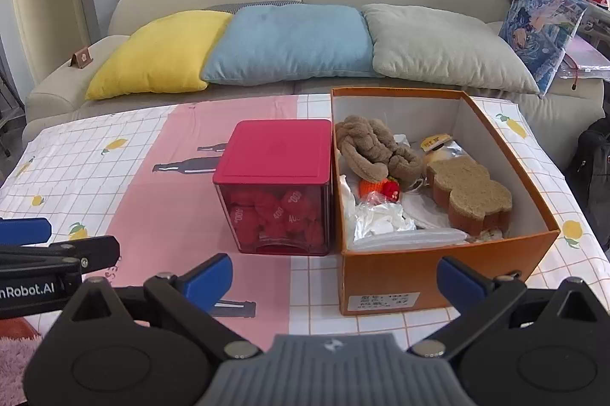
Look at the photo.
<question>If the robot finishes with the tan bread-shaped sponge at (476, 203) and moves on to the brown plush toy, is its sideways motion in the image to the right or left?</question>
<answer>left</answer>
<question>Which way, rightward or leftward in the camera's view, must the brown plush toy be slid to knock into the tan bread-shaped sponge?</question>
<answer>rightward</answer>
